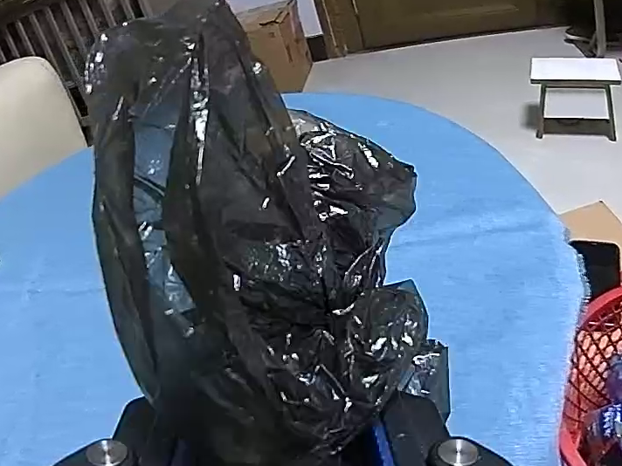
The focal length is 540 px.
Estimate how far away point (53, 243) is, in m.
0.649
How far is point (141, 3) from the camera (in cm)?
201.5
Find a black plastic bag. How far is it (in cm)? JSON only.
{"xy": [247, 221], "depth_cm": 8.1}
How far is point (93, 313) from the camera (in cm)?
50.6
